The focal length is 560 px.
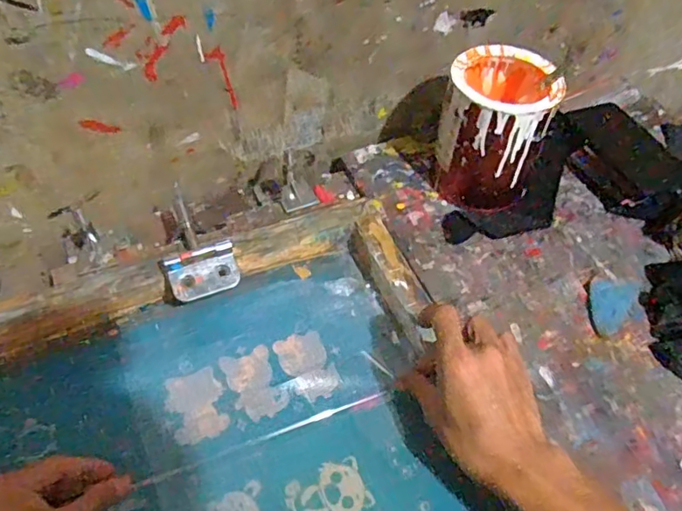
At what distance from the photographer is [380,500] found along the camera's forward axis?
419mm

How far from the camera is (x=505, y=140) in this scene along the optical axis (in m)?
0.528

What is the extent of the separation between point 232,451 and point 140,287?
161 millimetres

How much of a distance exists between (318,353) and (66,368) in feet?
0.692

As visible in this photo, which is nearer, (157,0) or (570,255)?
(157,0)

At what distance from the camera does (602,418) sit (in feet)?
1.531

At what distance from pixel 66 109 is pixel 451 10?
1.272ft

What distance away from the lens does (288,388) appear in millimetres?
472

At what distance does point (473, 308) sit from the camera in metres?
0.529

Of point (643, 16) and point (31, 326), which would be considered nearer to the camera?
point (31, 326)

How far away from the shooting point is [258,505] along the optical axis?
413 mm

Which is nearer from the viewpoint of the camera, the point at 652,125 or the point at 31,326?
the point at 31,326

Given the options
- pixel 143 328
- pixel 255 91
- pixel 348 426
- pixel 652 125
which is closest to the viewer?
pixel 348 426

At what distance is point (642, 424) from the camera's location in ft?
1.522

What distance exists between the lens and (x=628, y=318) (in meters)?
0.528

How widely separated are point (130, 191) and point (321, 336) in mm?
267

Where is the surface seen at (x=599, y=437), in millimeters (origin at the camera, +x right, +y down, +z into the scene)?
(209, 147, 456)

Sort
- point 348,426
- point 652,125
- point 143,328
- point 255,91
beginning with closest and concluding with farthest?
point 348,426 → point 143,328 → point 255,91 → point 652,125

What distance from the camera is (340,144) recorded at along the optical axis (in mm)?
662

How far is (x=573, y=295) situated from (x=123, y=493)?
42.3 cm

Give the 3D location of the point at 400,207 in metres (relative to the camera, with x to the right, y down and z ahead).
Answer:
(0.064, -0.051, 0.609)

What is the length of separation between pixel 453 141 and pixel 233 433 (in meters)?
0.343

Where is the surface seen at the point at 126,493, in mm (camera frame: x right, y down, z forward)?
(-154, 171, 406)
